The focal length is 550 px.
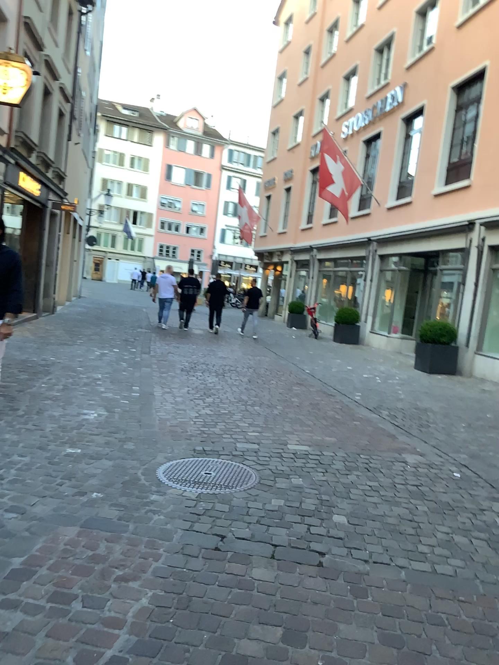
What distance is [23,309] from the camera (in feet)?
14.7

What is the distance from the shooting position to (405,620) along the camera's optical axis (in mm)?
2330

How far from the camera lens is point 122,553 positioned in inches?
104

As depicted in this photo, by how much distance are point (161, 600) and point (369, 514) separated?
1.62 metres

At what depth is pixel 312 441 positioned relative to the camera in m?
4.97

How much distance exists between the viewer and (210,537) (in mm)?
2916

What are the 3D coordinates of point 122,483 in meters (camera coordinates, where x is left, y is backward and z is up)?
(0.81, -3.57, -1.02)

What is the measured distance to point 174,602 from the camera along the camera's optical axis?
7.49 ft

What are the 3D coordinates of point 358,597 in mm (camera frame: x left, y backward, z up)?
(-490, -2469, -1212)

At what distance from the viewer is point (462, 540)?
3.24m

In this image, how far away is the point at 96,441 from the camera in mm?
4285

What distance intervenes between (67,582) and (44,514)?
2.43ft

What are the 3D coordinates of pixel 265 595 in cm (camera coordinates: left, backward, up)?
(-7, -241, -117)

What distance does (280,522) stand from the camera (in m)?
3.19
